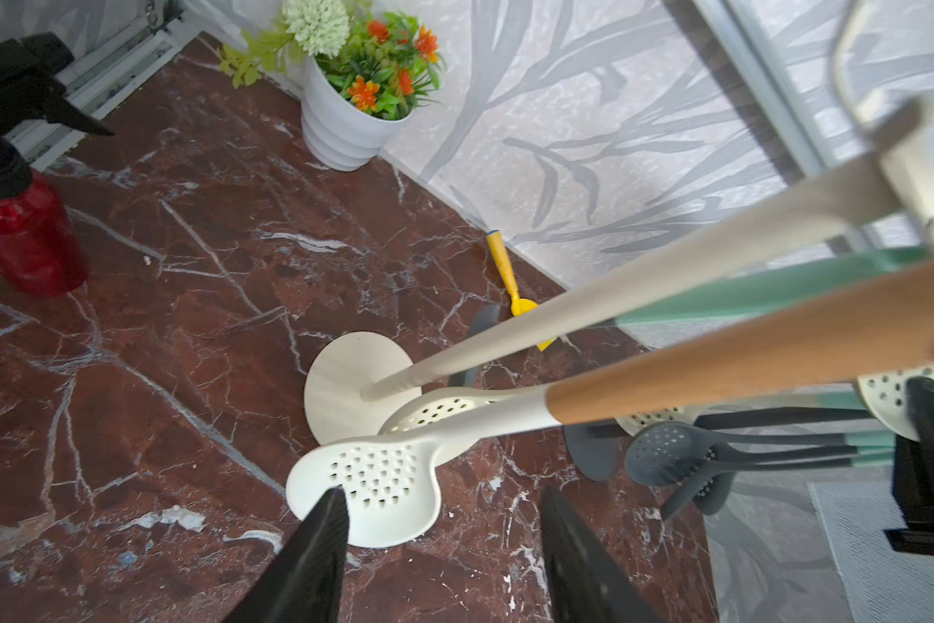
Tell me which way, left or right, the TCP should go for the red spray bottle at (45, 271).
left
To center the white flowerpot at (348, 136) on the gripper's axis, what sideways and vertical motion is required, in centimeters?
left 11.6, up 6.2
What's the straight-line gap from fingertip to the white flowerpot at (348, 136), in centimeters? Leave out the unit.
42.0
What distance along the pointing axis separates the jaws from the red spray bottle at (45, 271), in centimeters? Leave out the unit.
18.2
